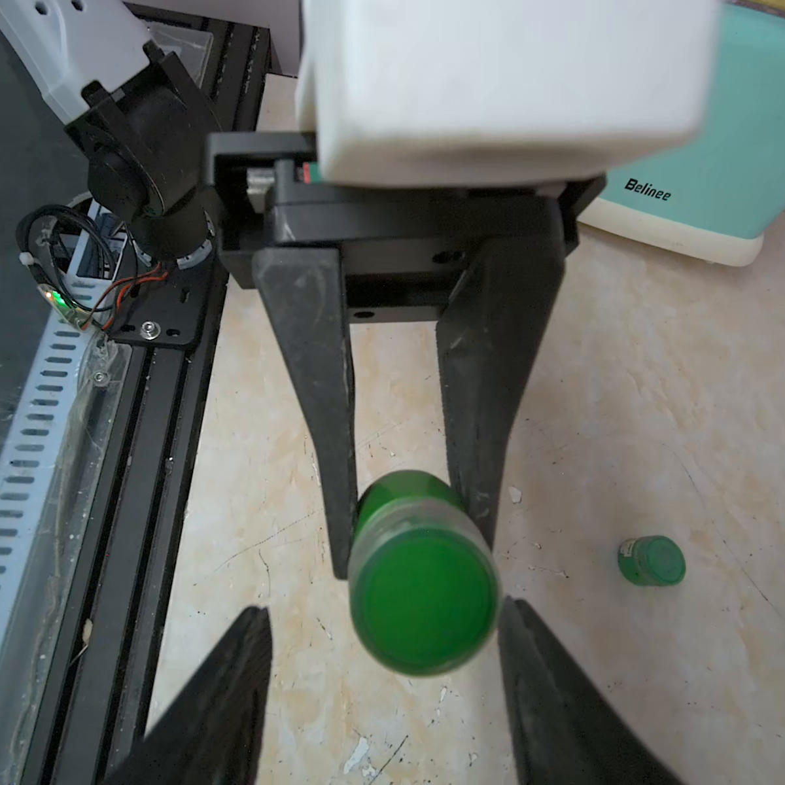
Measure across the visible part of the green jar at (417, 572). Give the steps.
Physical size ≈ 3.1 cm
Edge pixels: (348, 578), (494, 566)
Apparent size = sqrt((494 - 348)^2 + (578 - 566)^2) = 146 px
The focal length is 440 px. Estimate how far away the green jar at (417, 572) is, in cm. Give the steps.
Depth = focal length * physical size / apparent size = 440 * 3.1 / 146 = 9.3 cm
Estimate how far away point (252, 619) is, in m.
0.086
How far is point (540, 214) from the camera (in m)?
0.103
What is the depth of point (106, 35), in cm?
25.6
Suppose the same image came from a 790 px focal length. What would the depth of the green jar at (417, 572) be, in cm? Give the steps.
Depth = focal length * physical size / apparent size = 790 * 3.1 / 146 = 16.8 cm
